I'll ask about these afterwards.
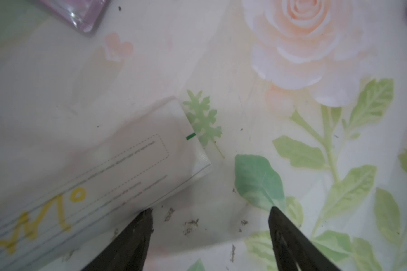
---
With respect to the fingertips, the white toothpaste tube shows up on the left side of the frame.
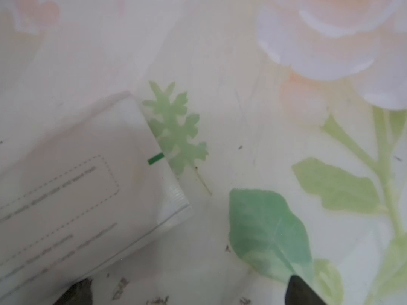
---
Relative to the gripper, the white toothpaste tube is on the left.
